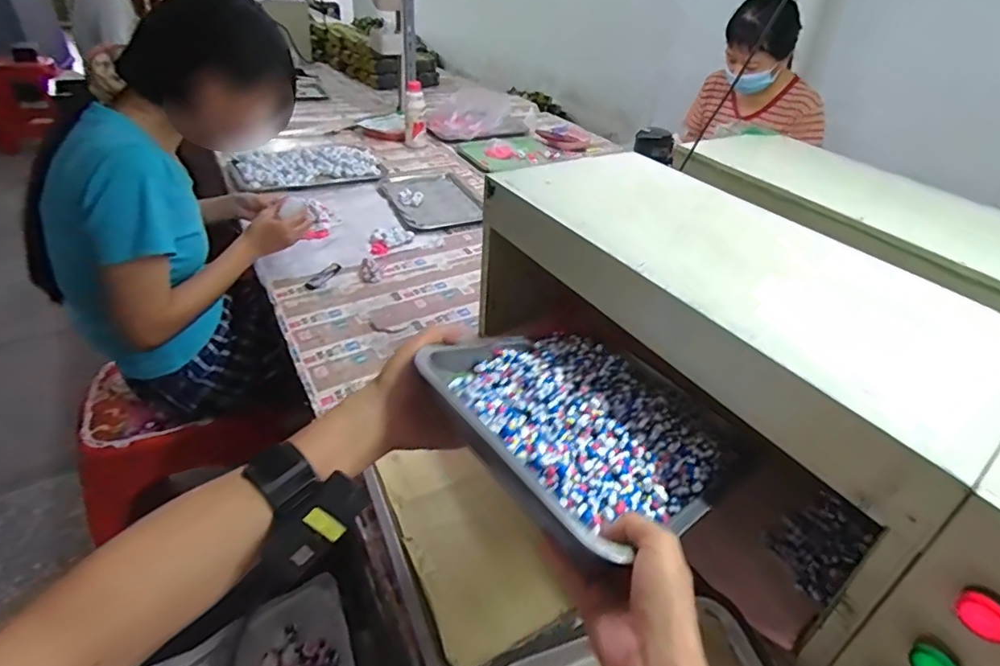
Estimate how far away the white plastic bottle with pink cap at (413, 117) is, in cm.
162.5
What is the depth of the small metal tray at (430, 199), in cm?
131.9
